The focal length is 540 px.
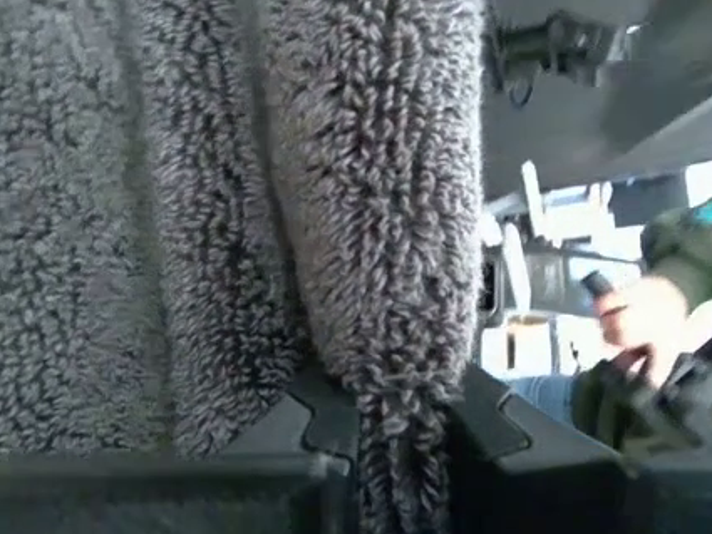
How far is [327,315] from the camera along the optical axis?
0.085m

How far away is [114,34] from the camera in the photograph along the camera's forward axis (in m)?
0.098

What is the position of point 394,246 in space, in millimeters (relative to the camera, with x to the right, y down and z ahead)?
(6, -3, 83)

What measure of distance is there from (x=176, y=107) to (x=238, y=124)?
0.012 metres

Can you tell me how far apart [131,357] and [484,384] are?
65 millimetres

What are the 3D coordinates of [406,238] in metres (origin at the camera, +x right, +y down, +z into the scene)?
(0.008, -0.004, 0.083)

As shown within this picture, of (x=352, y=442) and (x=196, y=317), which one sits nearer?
(x=352, y=442)

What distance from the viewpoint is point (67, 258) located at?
0.327ft

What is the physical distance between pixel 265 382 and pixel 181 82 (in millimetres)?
57

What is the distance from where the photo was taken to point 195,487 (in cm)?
3.4

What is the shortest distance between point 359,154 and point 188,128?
37 millimetres

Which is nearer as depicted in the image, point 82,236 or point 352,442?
point 352,442

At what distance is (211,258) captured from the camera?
9.8 centimetres

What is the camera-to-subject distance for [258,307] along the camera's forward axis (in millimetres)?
97

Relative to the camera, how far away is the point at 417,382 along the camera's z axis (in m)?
0.081

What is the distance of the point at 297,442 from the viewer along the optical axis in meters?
0.061

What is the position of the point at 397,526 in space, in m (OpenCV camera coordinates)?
(0.006, 0.035, 0.074)

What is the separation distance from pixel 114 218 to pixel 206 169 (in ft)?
0.068

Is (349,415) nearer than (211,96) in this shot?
Yes

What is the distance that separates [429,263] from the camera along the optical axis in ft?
0.275

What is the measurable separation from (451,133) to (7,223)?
8.0 centimetres
